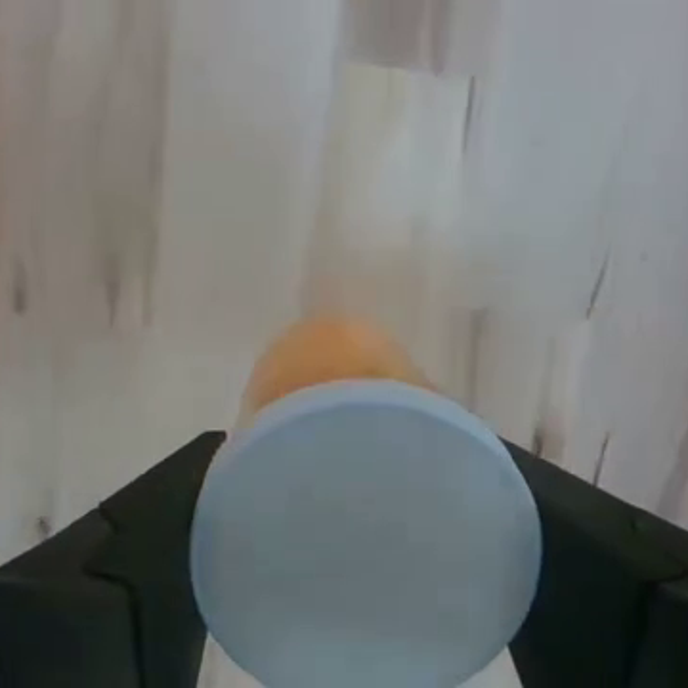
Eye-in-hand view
How long is a straight line from the fingertips to the white cap (inches)?
I estimate 1.4 inches.

